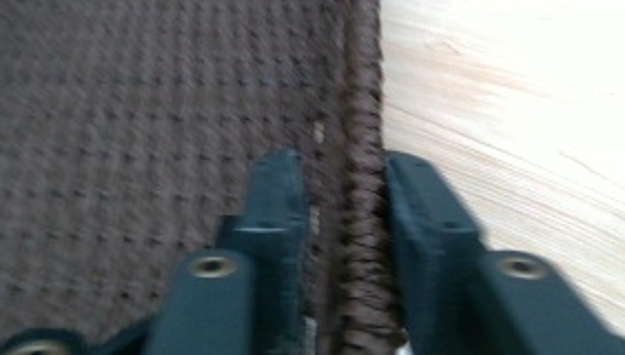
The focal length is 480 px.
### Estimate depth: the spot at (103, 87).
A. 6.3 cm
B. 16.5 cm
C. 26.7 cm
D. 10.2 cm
C

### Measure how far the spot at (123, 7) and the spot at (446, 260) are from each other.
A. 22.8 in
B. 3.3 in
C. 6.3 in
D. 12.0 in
D

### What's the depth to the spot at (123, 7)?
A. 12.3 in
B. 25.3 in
A

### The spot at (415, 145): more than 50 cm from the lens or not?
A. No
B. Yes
A

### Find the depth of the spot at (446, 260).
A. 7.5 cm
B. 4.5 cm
A

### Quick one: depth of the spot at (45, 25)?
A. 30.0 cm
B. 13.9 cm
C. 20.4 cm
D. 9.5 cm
A

